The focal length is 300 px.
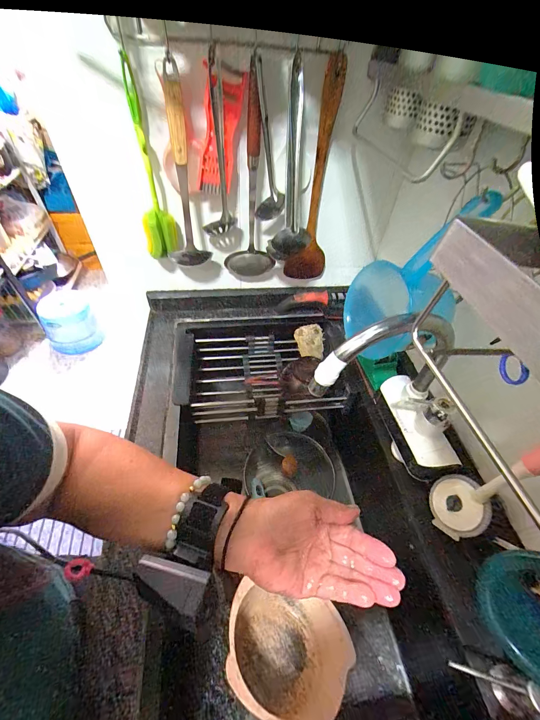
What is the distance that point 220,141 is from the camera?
47.9cm

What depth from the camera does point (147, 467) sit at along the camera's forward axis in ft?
0.969

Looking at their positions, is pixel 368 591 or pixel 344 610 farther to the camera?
pixel 344 610

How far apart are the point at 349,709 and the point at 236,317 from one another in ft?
2.427

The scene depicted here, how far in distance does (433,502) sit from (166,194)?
698mm

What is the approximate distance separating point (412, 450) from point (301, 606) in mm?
339

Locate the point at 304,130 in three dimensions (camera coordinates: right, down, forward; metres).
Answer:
(0.054, -0.365, 0.476)

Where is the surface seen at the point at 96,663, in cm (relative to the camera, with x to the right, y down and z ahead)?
(-19.1, 33.5, 33.2)

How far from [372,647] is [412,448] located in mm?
353

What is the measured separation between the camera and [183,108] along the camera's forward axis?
0.427 m

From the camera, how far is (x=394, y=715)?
442mm

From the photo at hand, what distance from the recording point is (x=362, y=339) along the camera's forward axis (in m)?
0.340

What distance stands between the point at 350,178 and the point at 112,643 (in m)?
0.793

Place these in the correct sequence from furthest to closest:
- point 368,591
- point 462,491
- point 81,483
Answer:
1. point 462,491
2. point 81,483
3. point 368,591

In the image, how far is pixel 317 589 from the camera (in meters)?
0.254

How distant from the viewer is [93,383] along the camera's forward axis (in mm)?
1880

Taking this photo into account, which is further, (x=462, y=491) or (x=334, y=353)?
(x=462, y=491)

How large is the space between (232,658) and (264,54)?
80.5cm

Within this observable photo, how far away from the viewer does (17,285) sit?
1.615 m

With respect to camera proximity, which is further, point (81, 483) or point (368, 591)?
point (81, 483)

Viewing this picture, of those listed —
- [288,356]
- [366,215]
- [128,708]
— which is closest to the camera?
[128,708]

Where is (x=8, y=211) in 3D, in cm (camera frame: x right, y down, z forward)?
(-145.2, -82.5, 166.8)

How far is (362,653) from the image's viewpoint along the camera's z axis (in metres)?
0.499
